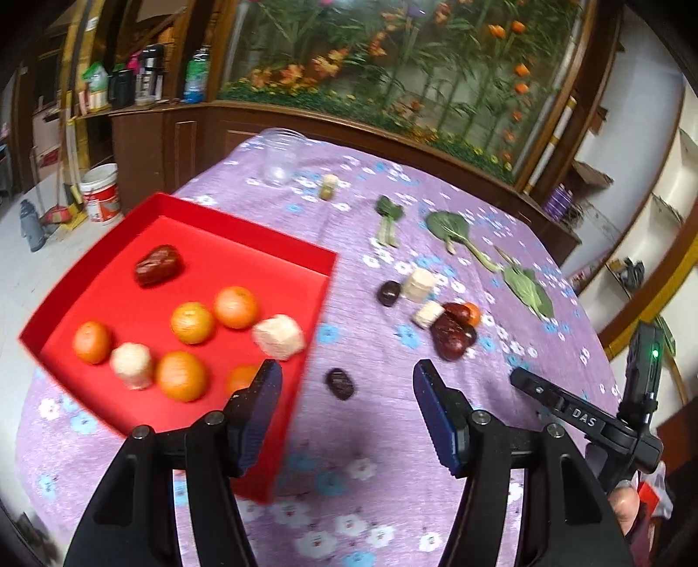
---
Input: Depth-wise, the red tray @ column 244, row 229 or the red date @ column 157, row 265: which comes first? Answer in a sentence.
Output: That would be the red date.
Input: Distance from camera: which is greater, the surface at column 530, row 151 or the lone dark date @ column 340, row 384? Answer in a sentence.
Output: The surface at column 530, row 151 lies farther out.
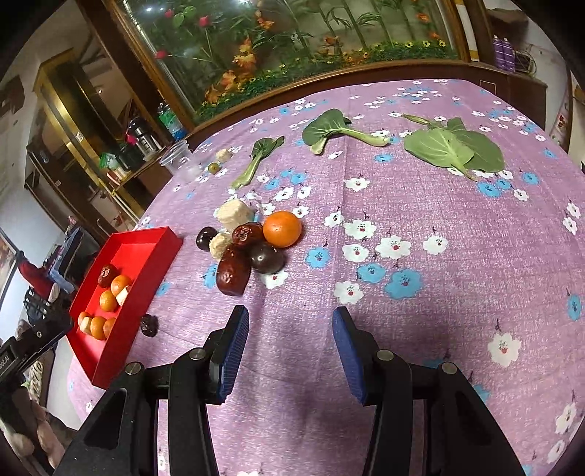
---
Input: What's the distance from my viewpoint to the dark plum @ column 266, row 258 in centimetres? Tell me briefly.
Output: Close to 18.2 cm.
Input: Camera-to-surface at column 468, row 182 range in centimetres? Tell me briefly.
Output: 16.6 cm from the camera.
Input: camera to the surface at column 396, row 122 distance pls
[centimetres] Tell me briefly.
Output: 28.4 cm or so.
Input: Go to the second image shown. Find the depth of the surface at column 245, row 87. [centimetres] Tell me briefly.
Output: Maybe 106.3 cm.
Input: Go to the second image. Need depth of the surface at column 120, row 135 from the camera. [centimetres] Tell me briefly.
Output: Looks like 150.0 cm.
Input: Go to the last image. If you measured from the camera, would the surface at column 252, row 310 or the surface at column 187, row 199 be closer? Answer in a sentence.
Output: The surface at column 252, row 310 is in front.
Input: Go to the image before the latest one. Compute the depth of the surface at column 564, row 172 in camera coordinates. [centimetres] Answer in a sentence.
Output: It's roughly 113.2 cm from the lens.
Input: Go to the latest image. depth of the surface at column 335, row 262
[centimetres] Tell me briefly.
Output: Approximately 17.5 cm.
